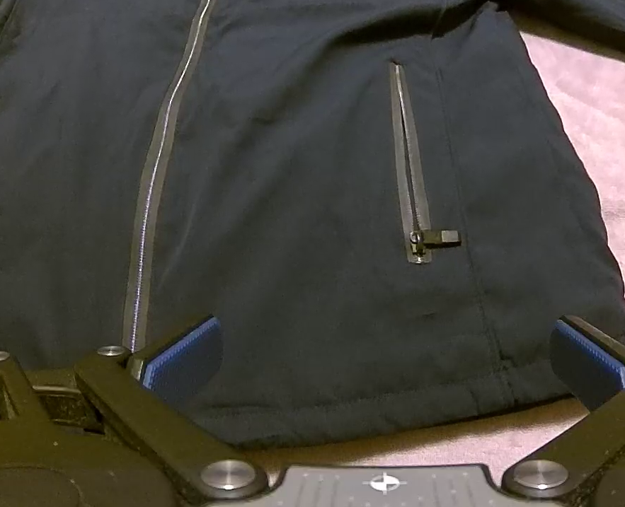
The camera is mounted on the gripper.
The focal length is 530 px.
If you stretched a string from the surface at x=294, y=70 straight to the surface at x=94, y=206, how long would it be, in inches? I get 6.7 inches.
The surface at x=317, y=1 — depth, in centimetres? I'd estimate 43.5 centimetres.
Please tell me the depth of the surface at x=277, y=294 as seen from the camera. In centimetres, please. 30.0 centimetres, roughly.
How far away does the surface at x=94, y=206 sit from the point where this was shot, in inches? I'd estimate 13.1 inches.
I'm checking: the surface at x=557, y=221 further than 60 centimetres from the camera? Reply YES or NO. NO
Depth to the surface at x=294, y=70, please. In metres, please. 0.369 metres, roughly.
